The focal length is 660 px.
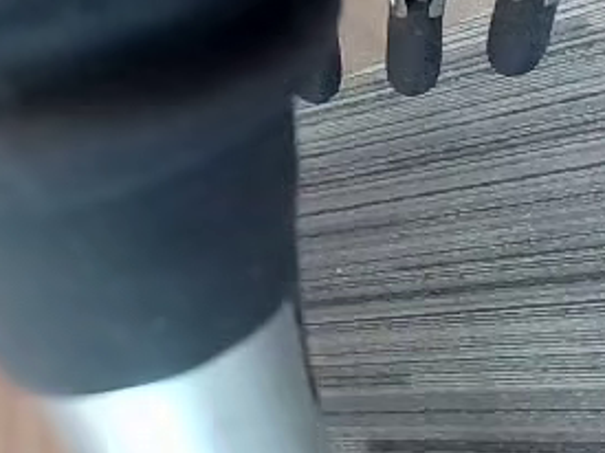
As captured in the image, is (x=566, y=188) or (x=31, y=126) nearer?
(x=31, y=126)

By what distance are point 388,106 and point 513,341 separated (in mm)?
261

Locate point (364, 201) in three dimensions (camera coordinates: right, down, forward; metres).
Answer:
(0.062, -0.027, 0.677)

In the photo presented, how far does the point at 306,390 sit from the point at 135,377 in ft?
0.058

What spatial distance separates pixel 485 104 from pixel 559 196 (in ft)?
0.369

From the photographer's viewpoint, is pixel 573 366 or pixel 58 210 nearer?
pixel 58 210

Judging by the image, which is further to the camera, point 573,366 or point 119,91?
point 573,366

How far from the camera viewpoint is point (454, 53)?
64.1cm

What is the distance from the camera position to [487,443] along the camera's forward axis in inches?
23.23

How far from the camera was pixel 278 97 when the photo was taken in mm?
53

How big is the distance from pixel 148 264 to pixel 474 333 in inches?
23.18

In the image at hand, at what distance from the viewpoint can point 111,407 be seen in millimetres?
55

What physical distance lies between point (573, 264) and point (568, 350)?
2.90 inches

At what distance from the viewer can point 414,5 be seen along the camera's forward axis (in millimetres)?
169

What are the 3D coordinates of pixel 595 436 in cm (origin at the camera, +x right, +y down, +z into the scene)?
(24.3, 17.4, 54.4)

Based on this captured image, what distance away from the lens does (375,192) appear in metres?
0.672

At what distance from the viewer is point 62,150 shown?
0.042 m

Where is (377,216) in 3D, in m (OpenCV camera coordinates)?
(0.074, -0.011, 0.668)

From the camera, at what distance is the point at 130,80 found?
0.043 metres

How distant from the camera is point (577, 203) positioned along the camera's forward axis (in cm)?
56.8
